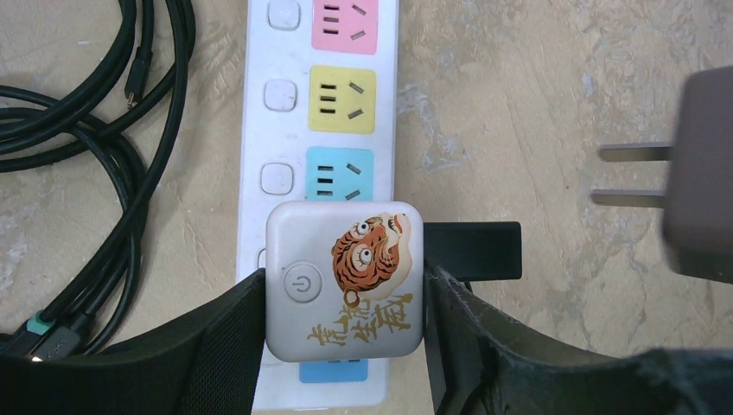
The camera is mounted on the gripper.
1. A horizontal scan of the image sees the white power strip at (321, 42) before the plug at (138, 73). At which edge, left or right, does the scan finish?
left
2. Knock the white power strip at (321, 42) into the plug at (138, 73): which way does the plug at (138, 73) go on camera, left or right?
left
